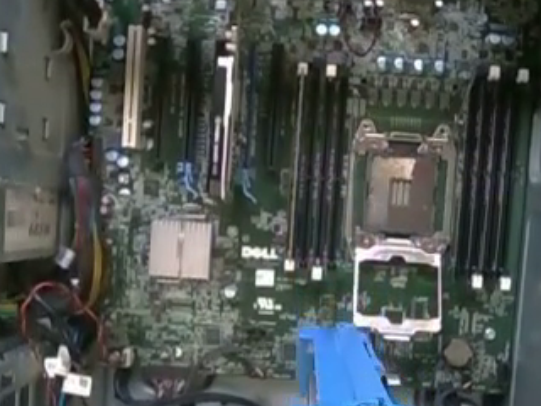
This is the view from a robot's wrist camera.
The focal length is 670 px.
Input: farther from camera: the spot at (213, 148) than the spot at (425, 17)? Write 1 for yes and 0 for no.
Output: 0
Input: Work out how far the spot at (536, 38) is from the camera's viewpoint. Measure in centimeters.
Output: 49 cm
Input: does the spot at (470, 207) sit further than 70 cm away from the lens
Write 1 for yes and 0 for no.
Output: 0
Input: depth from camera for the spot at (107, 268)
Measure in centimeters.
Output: 45 cm
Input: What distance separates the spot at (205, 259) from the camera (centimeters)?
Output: 50 cm
